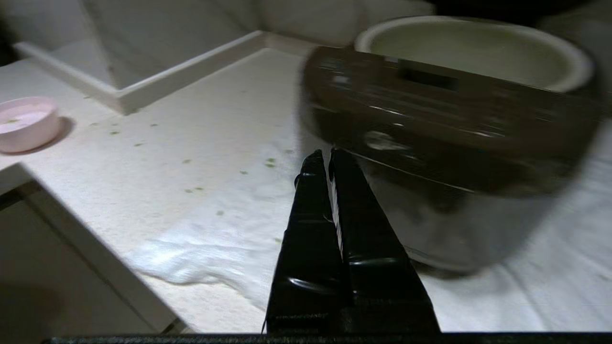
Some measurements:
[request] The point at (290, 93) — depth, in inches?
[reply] 25.2
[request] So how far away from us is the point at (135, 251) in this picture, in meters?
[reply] 0.371
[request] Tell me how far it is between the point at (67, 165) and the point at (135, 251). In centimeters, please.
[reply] 24.1
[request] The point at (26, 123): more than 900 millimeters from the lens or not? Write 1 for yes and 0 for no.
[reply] 0
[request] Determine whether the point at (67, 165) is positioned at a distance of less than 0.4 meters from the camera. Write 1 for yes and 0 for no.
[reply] 0
